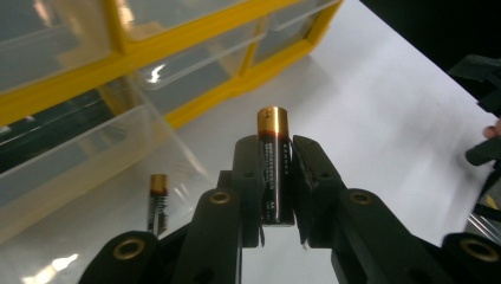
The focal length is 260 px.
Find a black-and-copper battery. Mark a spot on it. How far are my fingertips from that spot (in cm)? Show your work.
Where the fingertips would meet: at (272, 159), depth ~ 11.4 cm
Black-and-copper battery: at (274, 172), depth ~ 9.1 cm
Ahead = object depth - fingertip depth = 9.1 - 11.4 = -2.3 cm
Right of the fingertips ~ -0.1 cm
Down from the fingertips ~ 0.3 cm
Straight-line distance = sqrt(ahead**2 + right**2 + down**2) = sqrt((-2.3)**2 + (-0.1)**2 + 0.3**2) = 2.3 cm
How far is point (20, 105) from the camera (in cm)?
11.7
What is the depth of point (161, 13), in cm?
14.4
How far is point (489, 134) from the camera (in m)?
0.294
